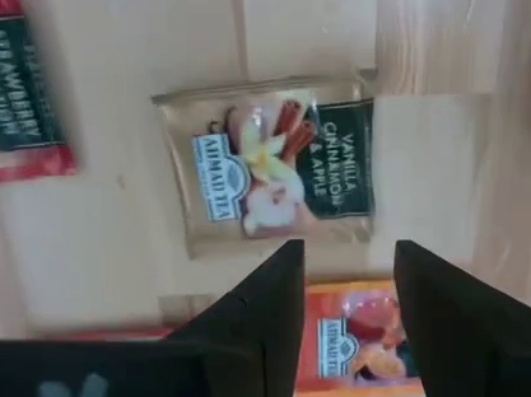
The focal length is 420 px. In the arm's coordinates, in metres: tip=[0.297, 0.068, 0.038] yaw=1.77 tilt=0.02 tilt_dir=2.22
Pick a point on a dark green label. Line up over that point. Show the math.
Dark green label: at (332, 163)
Going straight down, the gripper lands at: (337, 188)
Offset right in the image ≈ -0.002 m
Offset up in the image ≈ 0.010 m
Image right, in the arm's axes = (cos(yaw), sin(yaw)) = (cos(1.77), sin(1.77)) = (-0.198, 0.980)
Image up, in the arm's axes = (-sin(yaw), cos(yaw)) = (-0.980, -0.198)
Move = offset right · image right + offset up · image up = -0.002 · (-0.198, 0.980) + 0.010 · (-0.980, -0.198) = (-0.009, -0.004) m
Target = tip + move = (0.297, 0.068) + (-0.009, -0.004) = (0.288, 0.064) m
Distance to move = √((-0.009)² + (-0.004)²) = 0.010 m
Lined up before the move (within 0.02 m)? 0.010 < 0.02, so yes
